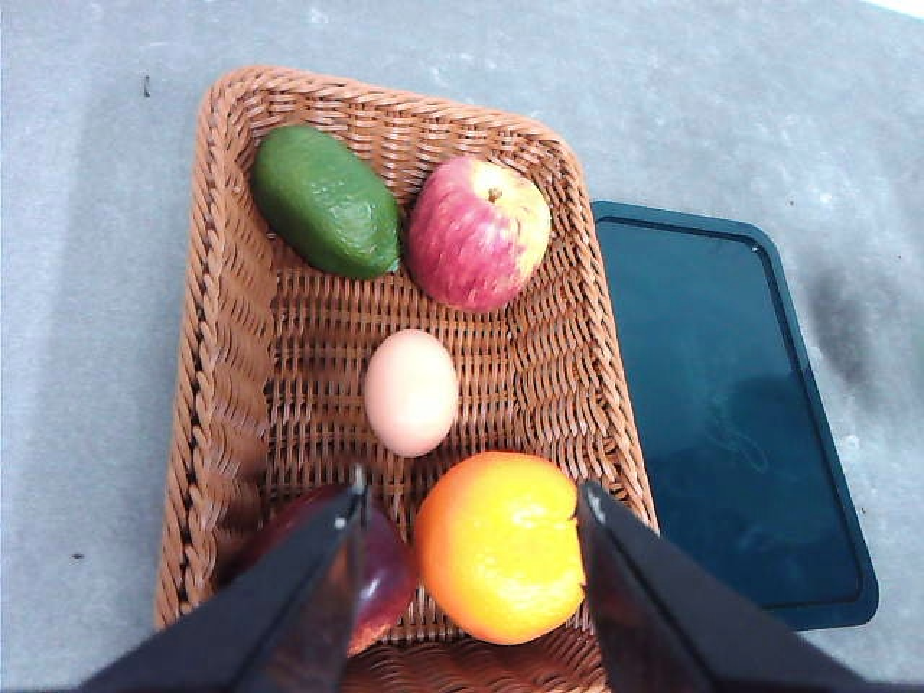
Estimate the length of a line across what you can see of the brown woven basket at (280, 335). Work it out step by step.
True span ≈ 20.5 cm
Edges: (180, 352), (603, 266)
Span in pixels = √((603 − 180)² + (352 − 266)²) = 432 px
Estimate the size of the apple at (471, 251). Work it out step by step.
True span ≈ 7.5 cm
Edges: (453, 307), (500, 166)
Span in pixels = √((500 − 453)² + (307 − 166)²) = 149 px
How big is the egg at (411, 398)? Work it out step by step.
True span ≈ 5.9 cm
Edges: (411, 329), (411, 456)
Span in pixels = 456 − 329 = 127 px
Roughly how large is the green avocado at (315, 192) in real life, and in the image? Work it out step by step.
True span ≈ 8.4 cm
Edges: (261, 143), (396, 267)
Span in pixels = √((396 − 261)² + (267 − 143)²) = 183 px
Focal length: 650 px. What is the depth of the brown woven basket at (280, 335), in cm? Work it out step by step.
Distance from the camera = focal length × true span / span in pixels = 650 × 20.5 / 432 = 30.8 cm
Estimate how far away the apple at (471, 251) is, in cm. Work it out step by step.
Distance from the camera = focal length × true span / span in pixels = 650 × 7.5 / 149 = 32.7 cm
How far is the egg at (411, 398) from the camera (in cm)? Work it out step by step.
Distance from the camera = focal length × true span / span in pixels = 650 × 5.9 / 127 = 30.2 cm
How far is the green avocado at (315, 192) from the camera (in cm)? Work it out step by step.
Distance from the camera = focal length × true span / span in pixels = 650 × 8.4 / 183 = 29.8 cm
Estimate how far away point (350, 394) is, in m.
0.322
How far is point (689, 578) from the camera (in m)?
0.090
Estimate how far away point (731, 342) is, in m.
0.438
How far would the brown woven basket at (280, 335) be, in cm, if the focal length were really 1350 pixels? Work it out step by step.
Distance from the camera = focal length × true span / span in pixels = 1350 × 20.5 / 432 = 64.1 cm
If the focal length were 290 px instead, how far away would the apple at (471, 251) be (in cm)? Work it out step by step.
Distance from the camera = focal length × true span / span in pixels = 290 × 7.5 / 149 = 14.6 cm
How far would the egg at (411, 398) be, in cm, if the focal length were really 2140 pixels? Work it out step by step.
Distance from the camera = focal length × true span / span in pixels = 2140 × 5.9 / 127 = 99.4 cm
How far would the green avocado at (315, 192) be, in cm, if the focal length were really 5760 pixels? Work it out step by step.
Distance from the camera = focal length × true span / span in pixels = 5760 × 8.4 / 183 = 264.4 cm
